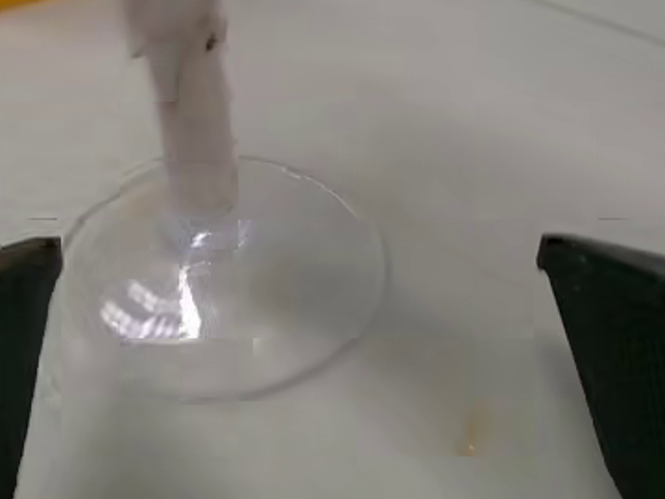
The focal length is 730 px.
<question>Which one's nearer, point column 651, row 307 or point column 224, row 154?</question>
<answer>point column 651, row 307</answer>
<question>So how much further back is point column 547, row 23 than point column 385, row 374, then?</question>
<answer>about 10.2 cm</answer>
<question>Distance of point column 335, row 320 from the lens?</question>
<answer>about 14.0 cm</answer>
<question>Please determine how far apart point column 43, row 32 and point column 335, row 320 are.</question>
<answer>about 17.4 cm</answer>
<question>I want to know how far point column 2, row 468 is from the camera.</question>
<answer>about 7.4 cm</answer>
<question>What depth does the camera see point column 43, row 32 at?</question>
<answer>about 24.6 cm</answer>
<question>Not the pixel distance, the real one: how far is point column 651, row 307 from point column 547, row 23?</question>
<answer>about 17.2 cm</answer>
